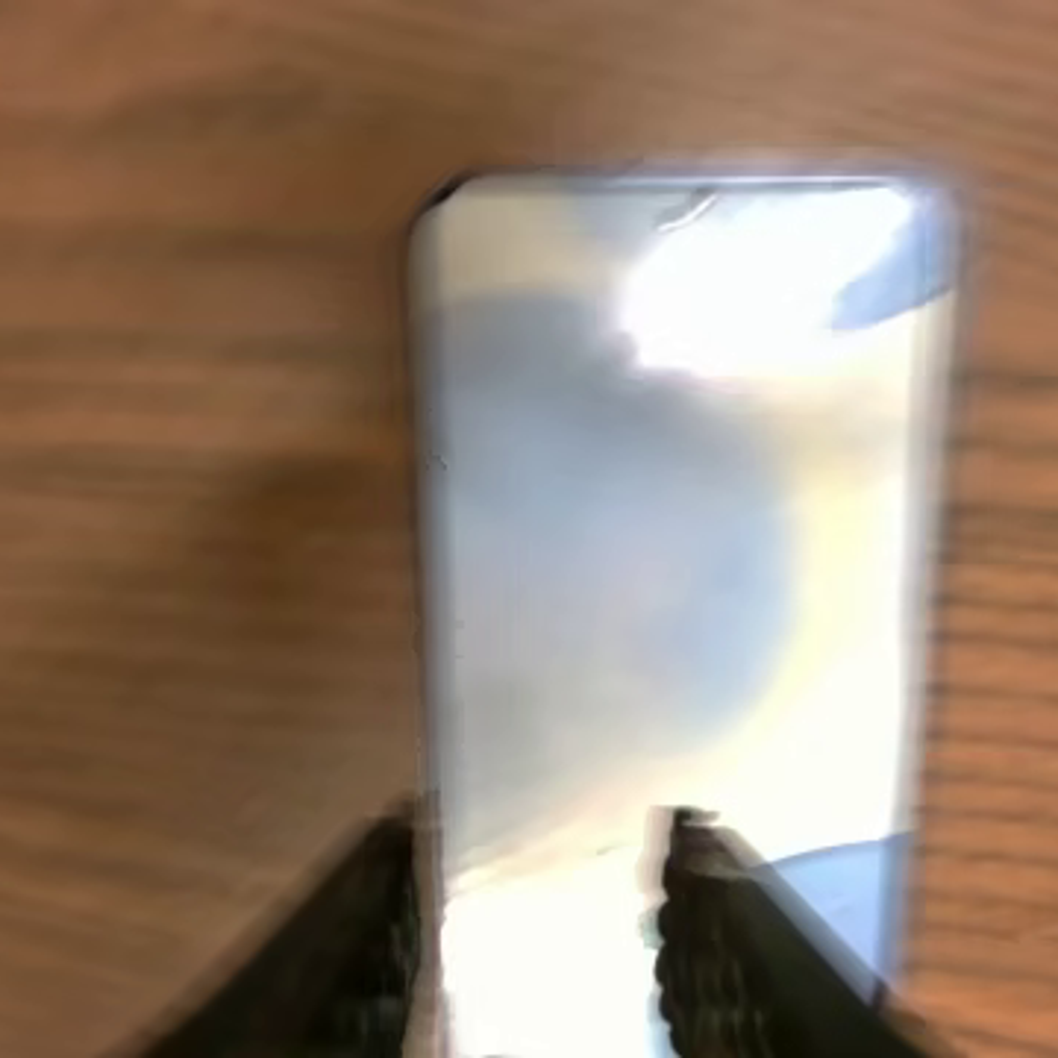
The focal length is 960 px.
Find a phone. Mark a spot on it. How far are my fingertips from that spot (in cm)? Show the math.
Where the fingertips would meet: pixel (542, 869), depth ≈ 9.5 cm
Phone: pixel (612, 324), depth ≈ 13.5 cm
Forward = object depth - fingertip depth = 13.5 - 9.5 = 4.0 cm
Right of the fingertips ≈ 1.0 cm
Down from the fingertips ≈ -6.3 cm
Total distance = sqrt(forward^2 + right^2 + down^2) = sqrt(4.0^2 + 1.0^2 + (-6.3)^2) = 7.5 cm
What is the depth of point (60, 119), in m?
0.13
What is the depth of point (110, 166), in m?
0.13
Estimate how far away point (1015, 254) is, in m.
0.14
